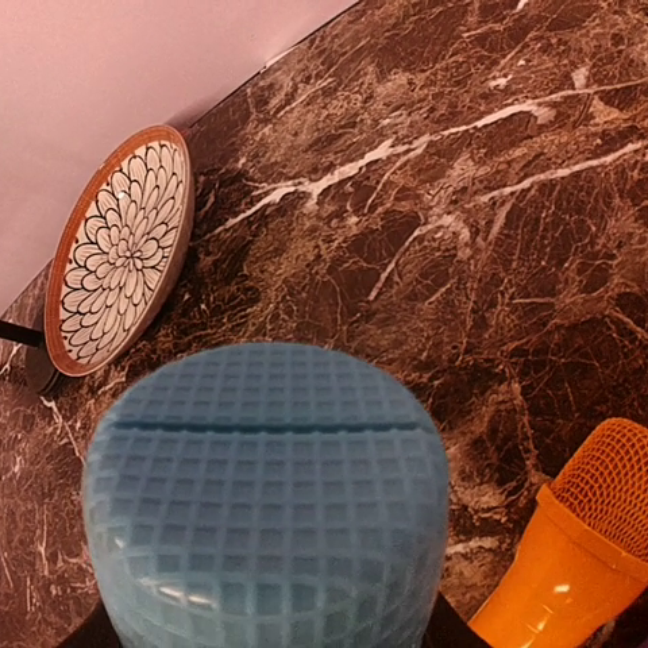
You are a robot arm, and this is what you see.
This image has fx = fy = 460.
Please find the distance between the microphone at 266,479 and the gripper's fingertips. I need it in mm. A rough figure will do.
49
